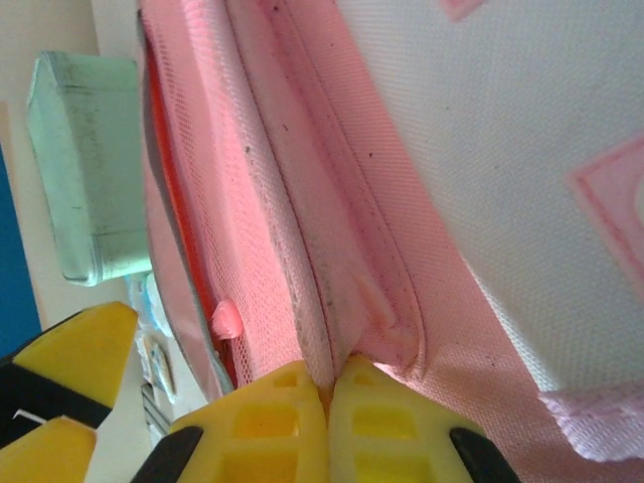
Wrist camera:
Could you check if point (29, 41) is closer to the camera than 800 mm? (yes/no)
yes
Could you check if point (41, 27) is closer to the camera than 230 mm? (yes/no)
no
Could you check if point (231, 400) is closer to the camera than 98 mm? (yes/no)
yes
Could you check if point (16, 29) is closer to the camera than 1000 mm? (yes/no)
yes
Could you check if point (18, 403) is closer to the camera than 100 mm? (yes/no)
no
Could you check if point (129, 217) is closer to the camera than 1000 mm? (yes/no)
yes
